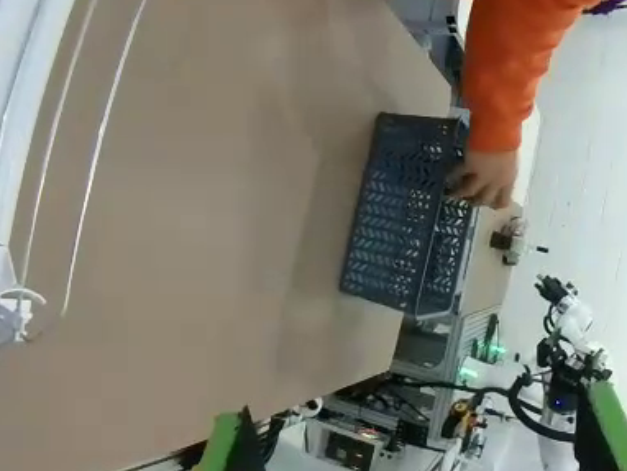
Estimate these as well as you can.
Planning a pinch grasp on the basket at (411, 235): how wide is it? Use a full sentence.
The true width of the basket at (411, 235) is 174 millimetres.
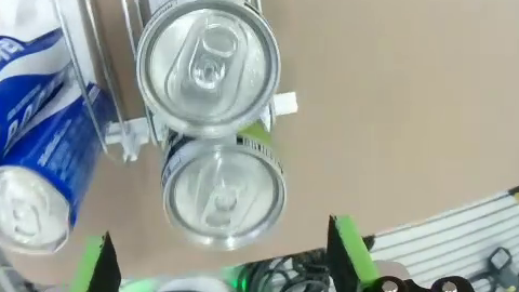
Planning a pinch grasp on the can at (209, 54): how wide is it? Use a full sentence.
The true width of the can at (209, 54) is 55 millimetres.
